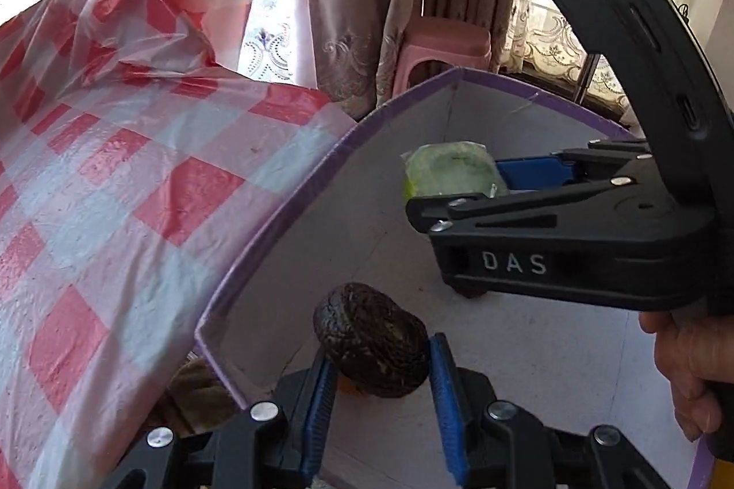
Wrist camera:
Please compute the straight-line distance between the box located at (x=284, y=231) and the wrinkled fruit located at (x=373, y=349).
[A] 0.10m
[B] 0.18m
[C] 0.05m
[D] 0.03m
[A] 0.10m
